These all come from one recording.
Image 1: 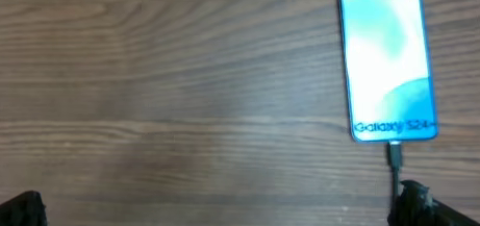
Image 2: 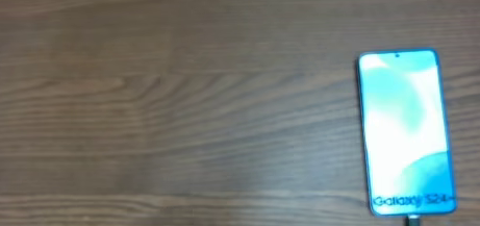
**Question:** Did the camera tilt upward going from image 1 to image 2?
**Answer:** yes

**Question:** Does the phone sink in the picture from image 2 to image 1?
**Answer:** no

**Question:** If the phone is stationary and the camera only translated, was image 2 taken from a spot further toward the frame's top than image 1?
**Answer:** yes

